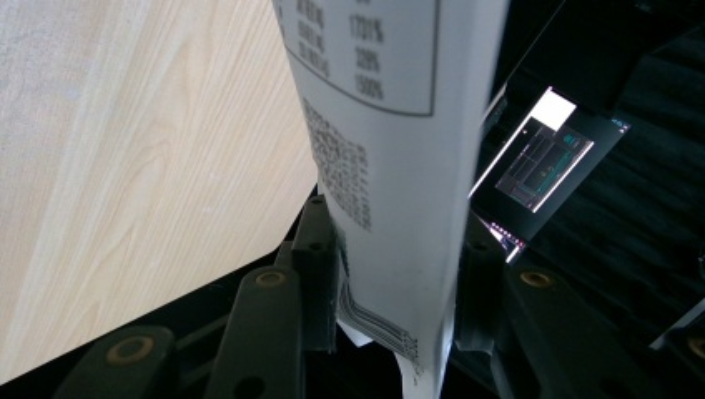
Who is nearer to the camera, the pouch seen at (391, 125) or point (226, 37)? The pouch seen at (391, 125).
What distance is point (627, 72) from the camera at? 1.356 m.
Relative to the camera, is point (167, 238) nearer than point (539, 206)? Yep.
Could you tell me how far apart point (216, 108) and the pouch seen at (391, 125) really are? 0.271 m.
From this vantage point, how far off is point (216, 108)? 0.292 m.
